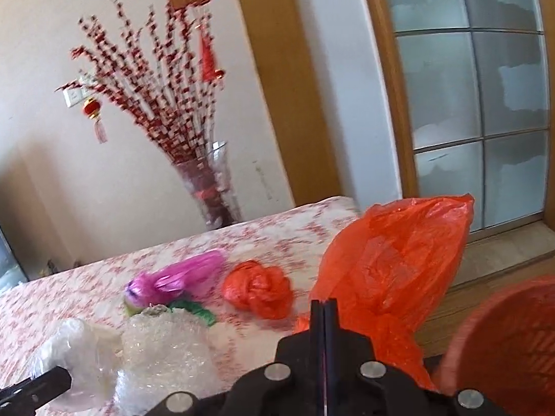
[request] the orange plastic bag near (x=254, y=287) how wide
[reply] About 5.4 centimetres.
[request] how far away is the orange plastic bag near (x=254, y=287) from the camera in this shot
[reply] About 34.4 centimetres.
